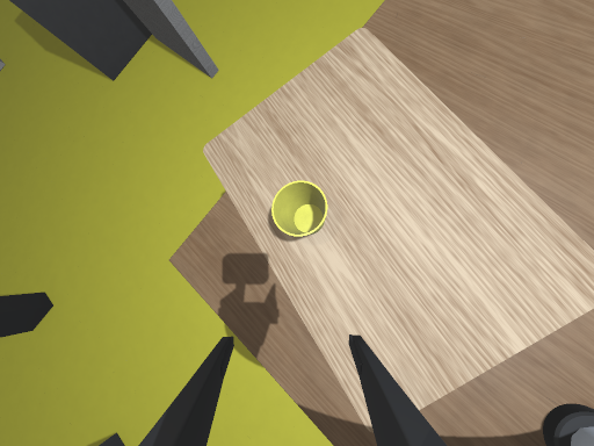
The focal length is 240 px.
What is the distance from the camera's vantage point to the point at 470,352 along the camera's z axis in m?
0.367

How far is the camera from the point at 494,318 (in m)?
0.368

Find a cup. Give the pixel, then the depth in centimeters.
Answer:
(299, 208), 46.0 centimeters

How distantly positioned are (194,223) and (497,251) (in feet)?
3.880

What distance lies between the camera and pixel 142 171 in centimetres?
133.4

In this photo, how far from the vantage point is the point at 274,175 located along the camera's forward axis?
488 mm

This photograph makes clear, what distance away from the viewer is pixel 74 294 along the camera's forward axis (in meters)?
1.293

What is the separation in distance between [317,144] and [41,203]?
1.895 m

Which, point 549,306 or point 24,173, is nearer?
point 549,306

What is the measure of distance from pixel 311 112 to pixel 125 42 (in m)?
1.649

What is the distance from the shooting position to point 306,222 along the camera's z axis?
453mm

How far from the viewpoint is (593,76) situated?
396 millimetres

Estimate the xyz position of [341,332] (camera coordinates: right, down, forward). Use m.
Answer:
(0.078, 0.191, 0.411)

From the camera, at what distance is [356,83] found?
1.584 feet

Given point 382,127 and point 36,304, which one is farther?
point 36,304

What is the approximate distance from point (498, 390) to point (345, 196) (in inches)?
14.89

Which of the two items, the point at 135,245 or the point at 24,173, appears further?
the point at 24,173

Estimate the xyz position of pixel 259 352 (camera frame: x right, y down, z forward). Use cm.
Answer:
(-7.0, 23.9, 43.8)
